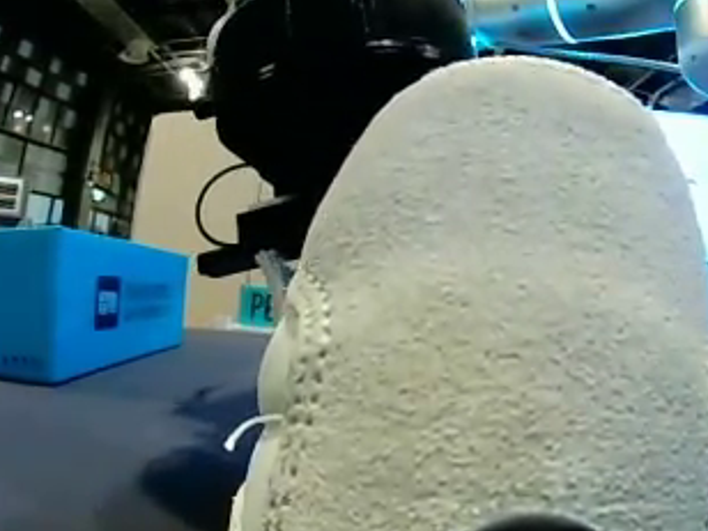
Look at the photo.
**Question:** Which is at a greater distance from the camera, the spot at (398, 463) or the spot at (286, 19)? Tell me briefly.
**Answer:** It would be the spot at (286, 19).

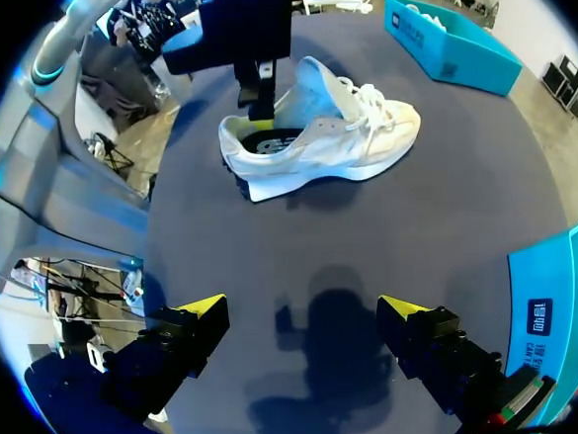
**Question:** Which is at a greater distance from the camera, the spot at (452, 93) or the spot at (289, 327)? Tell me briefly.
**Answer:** It would be the spot at (452, 93).

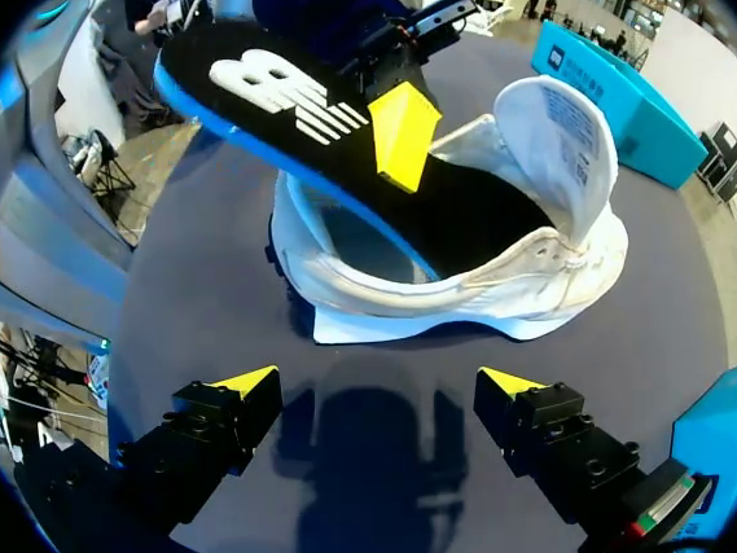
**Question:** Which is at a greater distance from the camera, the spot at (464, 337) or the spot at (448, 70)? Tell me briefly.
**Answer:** It would be the spot at (448, 70).

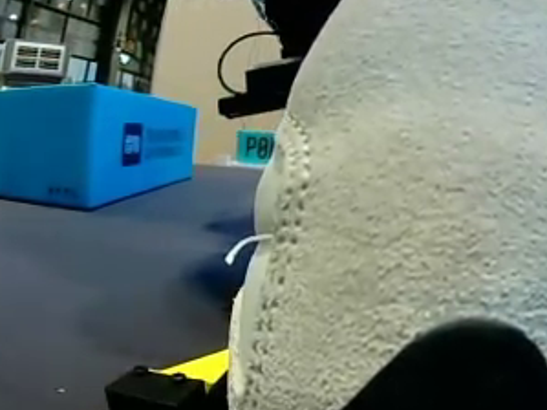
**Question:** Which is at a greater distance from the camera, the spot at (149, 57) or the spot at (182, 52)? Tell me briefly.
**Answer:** It would be the spot at (149, 57).

